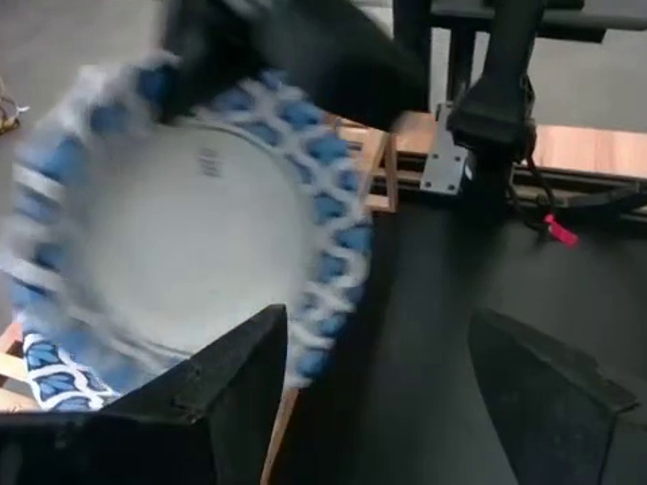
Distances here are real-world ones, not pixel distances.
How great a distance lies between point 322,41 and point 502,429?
0.109m

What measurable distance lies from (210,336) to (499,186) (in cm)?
41.6

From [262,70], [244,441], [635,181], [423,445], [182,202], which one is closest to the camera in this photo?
[244,441]

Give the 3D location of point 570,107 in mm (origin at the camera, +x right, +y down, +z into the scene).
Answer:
(1066, -584, 1834)

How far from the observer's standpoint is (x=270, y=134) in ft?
0.794

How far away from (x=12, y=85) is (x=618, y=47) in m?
3.369

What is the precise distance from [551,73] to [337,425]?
6.869ft

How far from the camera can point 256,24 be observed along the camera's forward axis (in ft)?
0.465

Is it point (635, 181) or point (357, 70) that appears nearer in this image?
point (357, 70)

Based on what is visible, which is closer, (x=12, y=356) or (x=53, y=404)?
(x=53, y=404)

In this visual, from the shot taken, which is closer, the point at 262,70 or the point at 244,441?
the point at 244,441

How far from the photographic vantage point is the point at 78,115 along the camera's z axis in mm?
178

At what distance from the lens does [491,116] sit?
0.445 meters

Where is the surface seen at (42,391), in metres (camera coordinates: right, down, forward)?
(-0.177, 0.094, 0.278)

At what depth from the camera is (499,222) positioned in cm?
54.8

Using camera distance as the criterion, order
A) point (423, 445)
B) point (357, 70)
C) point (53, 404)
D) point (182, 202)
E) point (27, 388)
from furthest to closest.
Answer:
point (423, 445), point (27, 388), point (53, 404), point (182, 202), point (357, 70)

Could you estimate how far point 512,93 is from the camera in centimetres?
43.2

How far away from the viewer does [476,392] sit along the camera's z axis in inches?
17.08

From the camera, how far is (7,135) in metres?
2.412

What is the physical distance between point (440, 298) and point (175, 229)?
344 mm

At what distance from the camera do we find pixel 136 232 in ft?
0.759

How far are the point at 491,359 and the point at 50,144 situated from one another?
17.5cm

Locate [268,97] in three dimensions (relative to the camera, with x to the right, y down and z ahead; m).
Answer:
(-0.028, -0.075, 0.227)
